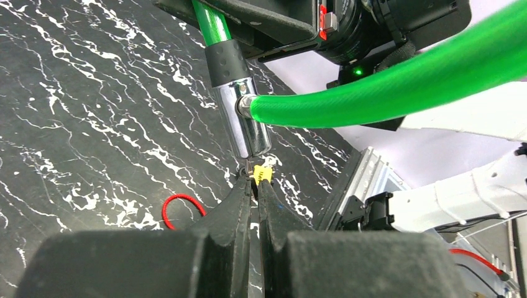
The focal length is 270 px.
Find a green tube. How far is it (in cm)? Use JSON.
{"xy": [211, 18], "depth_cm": 12.4}
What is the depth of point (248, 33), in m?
0.16
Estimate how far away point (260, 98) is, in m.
0.11
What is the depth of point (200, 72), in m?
0.61
